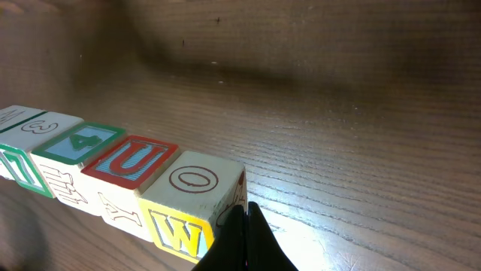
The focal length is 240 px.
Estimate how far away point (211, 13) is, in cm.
20.6
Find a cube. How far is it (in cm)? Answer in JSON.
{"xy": [188, 202], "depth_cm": 8.5}
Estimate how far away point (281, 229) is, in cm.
19.3
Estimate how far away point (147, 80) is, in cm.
23.7
